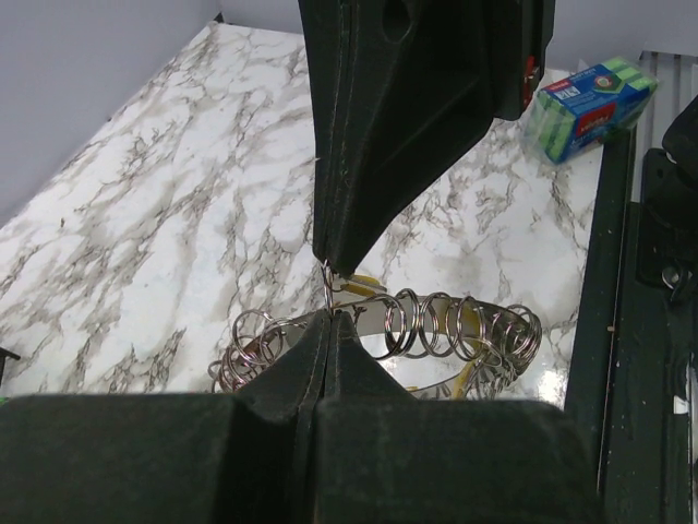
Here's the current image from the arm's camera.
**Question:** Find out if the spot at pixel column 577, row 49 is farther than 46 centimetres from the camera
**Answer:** Yes

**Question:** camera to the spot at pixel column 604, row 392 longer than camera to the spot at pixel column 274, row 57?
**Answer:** No

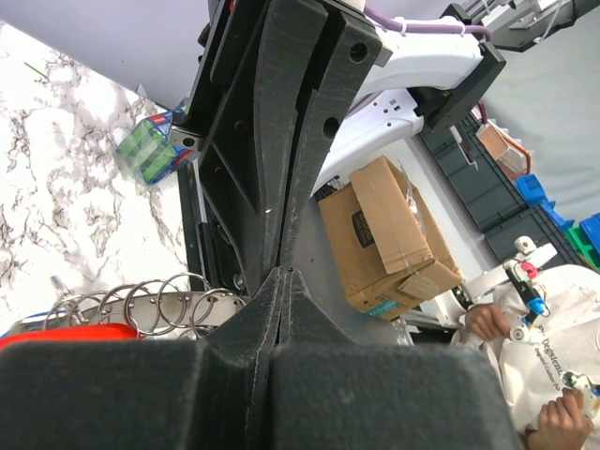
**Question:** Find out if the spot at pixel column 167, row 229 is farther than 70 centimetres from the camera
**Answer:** No

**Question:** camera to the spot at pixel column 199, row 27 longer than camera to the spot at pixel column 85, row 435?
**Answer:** Yes

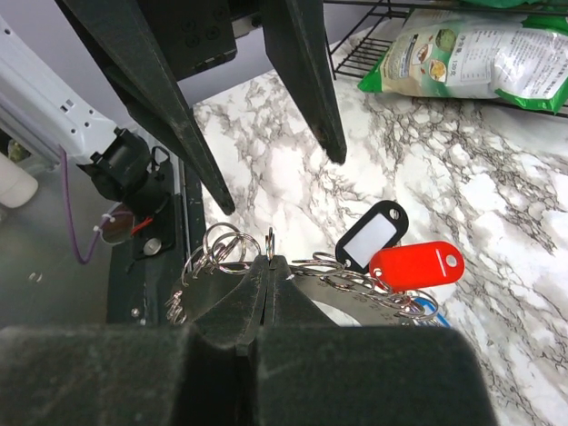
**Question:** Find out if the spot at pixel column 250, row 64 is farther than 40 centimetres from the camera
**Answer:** Yes

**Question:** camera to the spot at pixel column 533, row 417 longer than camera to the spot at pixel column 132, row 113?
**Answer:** Yes

